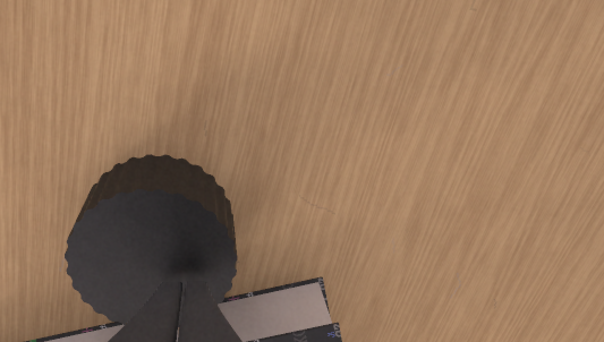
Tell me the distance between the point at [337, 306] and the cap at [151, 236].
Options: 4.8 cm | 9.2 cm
9.2 cm
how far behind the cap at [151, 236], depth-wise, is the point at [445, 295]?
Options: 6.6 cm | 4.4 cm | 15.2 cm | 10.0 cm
6.6 cm
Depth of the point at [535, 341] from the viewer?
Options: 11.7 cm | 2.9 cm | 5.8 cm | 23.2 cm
23.2 cm
